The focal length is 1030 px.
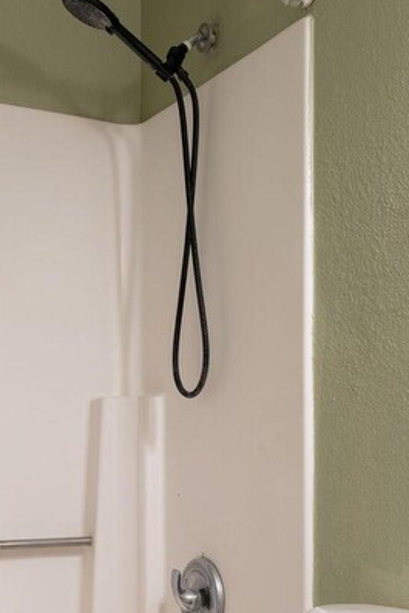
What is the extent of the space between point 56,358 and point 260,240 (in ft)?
2.15

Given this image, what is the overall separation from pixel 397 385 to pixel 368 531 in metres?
0.27

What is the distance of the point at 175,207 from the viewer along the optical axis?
2560 millimetres

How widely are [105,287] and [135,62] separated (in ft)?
1.95

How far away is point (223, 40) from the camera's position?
7.89ft

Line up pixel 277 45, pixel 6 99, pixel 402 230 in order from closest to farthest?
1. pixel 402 230
2. pixel 277 45
3. pixel 6 99

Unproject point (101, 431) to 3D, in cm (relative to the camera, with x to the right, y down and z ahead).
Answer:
(-26, 31, 254)

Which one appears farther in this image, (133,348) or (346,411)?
(133,348)

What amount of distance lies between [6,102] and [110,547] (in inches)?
43.5

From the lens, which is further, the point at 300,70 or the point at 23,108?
the point at 23,108

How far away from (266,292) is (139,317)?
603 millimetres

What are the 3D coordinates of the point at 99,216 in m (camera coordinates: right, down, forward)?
(-0.27, -0.22, 2.67)

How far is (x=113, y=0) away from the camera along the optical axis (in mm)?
2784

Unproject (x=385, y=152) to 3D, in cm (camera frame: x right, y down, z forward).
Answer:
(32, -27, 188)

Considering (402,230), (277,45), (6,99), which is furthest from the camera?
(6,99)

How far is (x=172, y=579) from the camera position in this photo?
7.78 ft

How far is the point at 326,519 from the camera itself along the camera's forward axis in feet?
6.34

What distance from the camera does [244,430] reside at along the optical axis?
7.19 feet

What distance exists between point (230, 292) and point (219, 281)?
58mm

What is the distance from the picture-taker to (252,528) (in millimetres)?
2130

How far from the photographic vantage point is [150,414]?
256cm

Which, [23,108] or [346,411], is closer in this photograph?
[346,411]

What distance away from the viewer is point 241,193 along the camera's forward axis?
228cm
